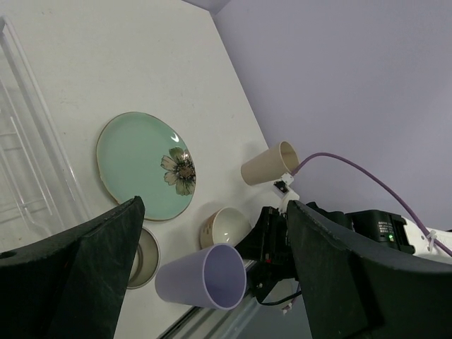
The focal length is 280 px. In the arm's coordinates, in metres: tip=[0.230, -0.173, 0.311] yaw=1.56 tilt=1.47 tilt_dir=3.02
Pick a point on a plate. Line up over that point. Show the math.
Plate: pixel (145, 162)
Going straight down, the gripper lands at: (38, 274)
Error right in the picture ≈ 0.104 m
Error up in the picture ≈ 0.205 m
Picture right, in the arm's axes = (cos(yaw), sin(yaw)) = (cos(1.56), sin(1.56)) = (0.011, 1.000)
Picture up, in the arm's axes = (-sin(yaw), cos(yaw)) = (-1.000, 0.011)
Move = error right × picture right + error up × picture up = 0.104 × (0.011, 1.000) + 0.205 × (-1.000, 0.011) = (-0.204, 0.106) m
New position = tip + move = (0.230, -0.173) + (-0.204, 0.106) = (0.026, -0.067) m
Distance to move = √((-0.204)² + 0.106²) = 0.230 m
Lined up already (within 0.02 m)? 0.230 ≥ 0.02, so no
